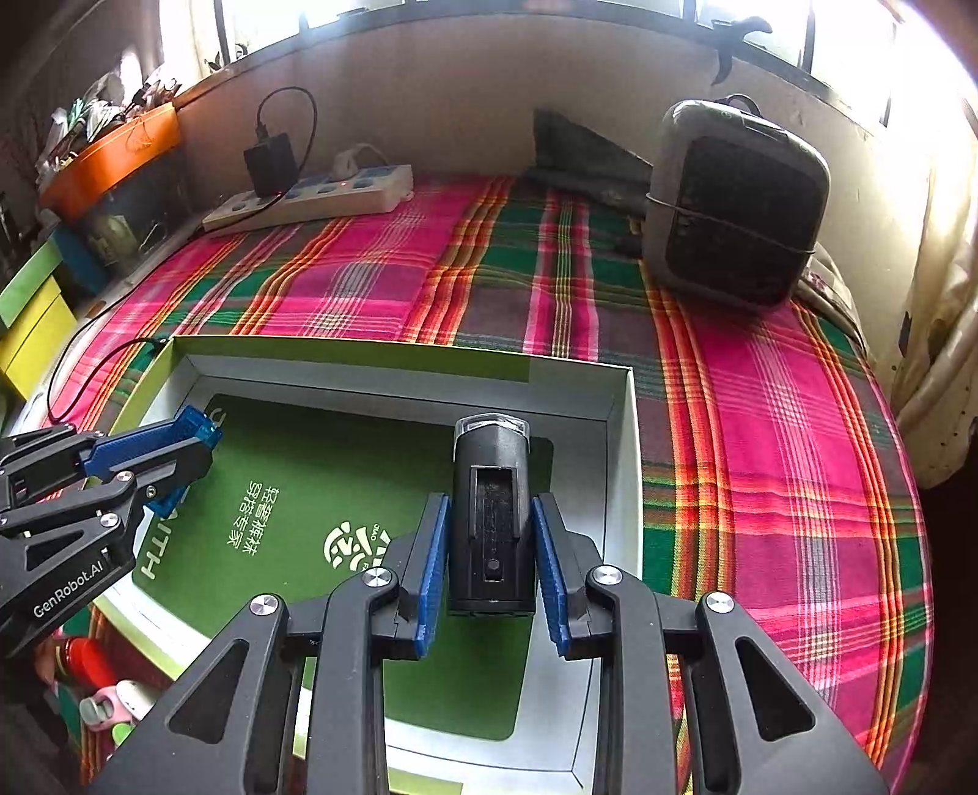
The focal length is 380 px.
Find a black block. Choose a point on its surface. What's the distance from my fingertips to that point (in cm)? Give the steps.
Where the fingertips would meet: at (489, 514), depth ≈ 12.9 cm
Black block: at (492, 520), depth ≈ 10.8 cm
Ahead = object depth - fingertip depth = 10.8 - 12.9 = -2.1 cm
Right of the fingertips ≈ 0.1 cm
Down from the fingertips ≈ -0.4 cm
Total distance = √(ahead² + right² + down²) = √((-2.1)² + 0.1² + (-0.4)²) = 2.1 cm
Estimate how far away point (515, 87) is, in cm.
27.0
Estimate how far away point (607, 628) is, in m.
0.07
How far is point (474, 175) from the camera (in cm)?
35.5
